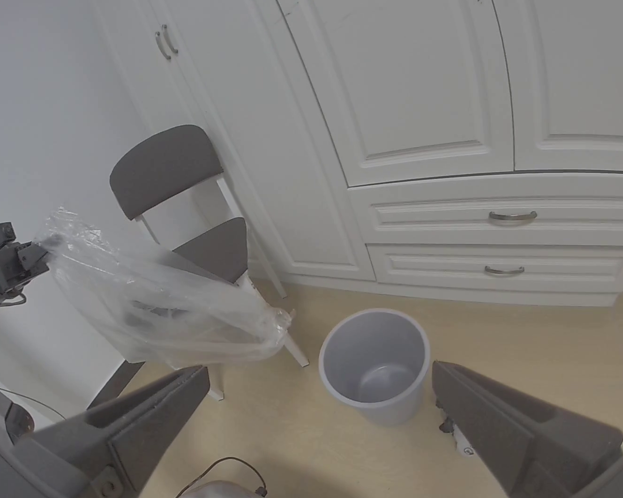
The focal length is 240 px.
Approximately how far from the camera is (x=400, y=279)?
2.517ft

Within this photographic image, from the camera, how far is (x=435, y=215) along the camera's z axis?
546mm

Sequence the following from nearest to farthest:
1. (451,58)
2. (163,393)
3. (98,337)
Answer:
(163,393) → (451,58) → (98,337)

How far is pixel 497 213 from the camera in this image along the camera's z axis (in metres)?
0.46

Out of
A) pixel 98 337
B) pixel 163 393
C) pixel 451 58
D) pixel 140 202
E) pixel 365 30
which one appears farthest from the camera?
pixel 98 337

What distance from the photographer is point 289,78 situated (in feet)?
1.63

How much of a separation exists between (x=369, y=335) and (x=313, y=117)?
55.1 cm

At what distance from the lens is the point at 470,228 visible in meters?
0.52

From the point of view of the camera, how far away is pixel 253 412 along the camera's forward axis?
671 millimetres

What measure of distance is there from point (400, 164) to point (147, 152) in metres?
0.75

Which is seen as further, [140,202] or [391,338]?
[140,202]

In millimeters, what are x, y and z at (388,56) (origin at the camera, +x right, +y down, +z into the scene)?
(148, -371, 380)

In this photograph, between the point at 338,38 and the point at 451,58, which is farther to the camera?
the point at 338,38

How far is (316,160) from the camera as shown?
618 mm

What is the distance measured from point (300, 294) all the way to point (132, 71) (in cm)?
115.0

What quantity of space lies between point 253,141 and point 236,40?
280 mm

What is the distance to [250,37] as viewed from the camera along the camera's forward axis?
17.91 inches

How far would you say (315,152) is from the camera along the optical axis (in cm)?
60.4

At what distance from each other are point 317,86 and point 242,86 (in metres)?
0.22

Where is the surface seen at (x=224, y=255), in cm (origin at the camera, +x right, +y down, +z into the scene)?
(-22.1, 1.6, 60.0)

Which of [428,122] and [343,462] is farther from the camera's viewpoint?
[343,462]

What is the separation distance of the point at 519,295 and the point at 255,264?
40.83 inches

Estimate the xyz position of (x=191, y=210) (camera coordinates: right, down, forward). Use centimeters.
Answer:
(-58.1, -18.8, 110.5)
